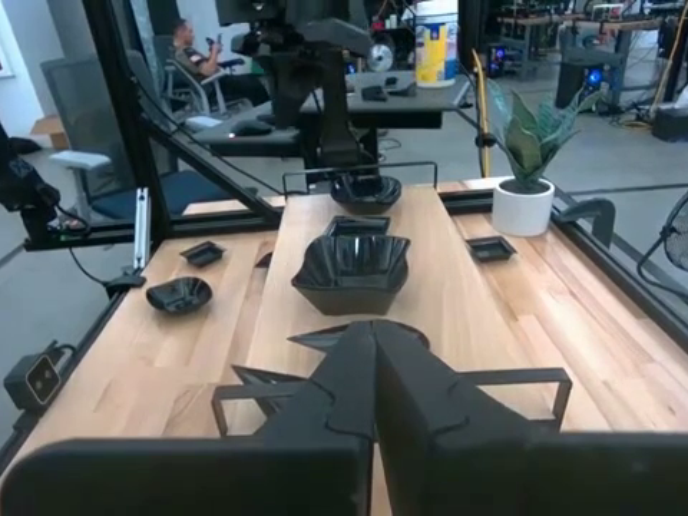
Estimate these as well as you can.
Please report the distance between the lens and the point at (637, 27). (Unit: millimeters) Tell me briefly. -> Estimated at 4320 mm.
For this image, is the camera closer to the point at (10, 166) or not, when compared with the point at (370, 307)? -> no
What distance is the point at (682, 268) from the camera at (millimeters)? Tell me briefly. -> Roughly 1993 mm.
Camera-wise, the point at (353, 109) or the point at (632, 144), which is closer? Tell me briefly. -> It's the point at (353, 109).
